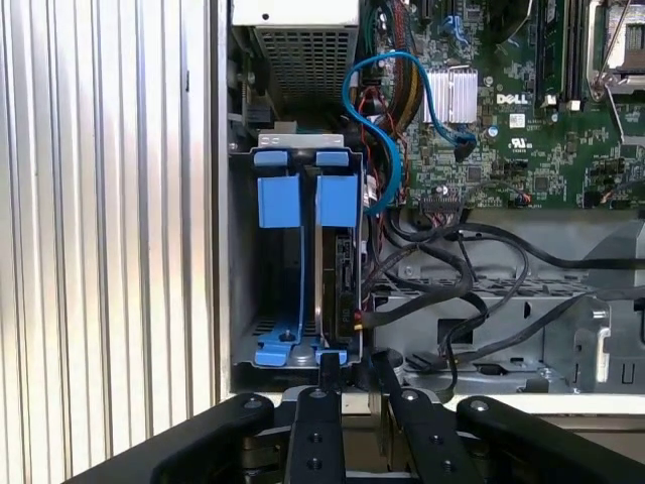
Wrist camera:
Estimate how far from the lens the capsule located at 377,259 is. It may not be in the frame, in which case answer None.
None
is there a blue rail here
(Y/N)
Y
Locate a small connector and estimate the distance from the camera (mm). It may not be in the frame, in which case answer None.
360,321, 210 millimeters
